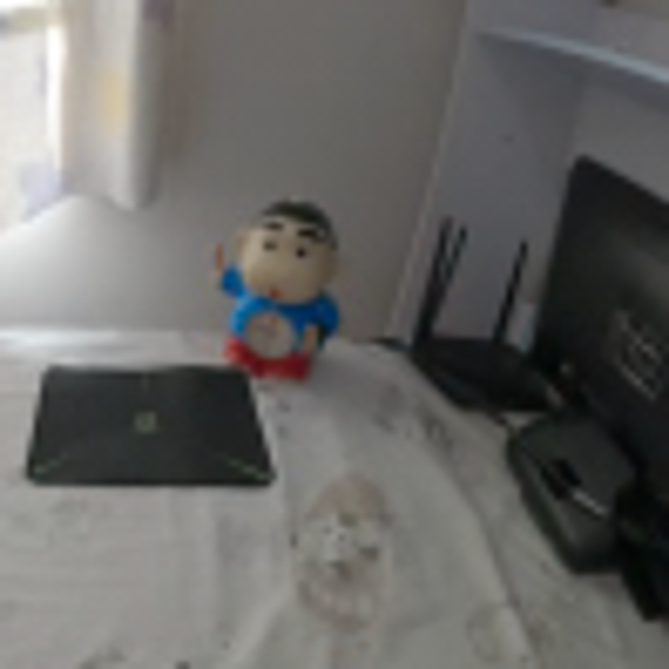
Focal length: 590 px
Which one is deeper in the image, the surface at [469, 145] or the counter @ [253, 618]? The surface at [469, 145] is further.
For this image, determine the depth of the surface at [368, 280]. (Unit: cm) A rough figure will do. Depth: 111 cm.
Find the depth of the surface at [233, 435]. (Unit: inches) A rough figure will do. Estimated at 25 in.
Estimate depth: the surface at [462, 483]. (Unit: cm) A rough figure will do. It's 68 cm away.
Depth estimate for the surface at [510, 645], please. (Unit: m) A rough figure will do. 0.49 m.
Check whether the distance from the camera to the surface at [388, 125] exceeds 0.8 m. yep
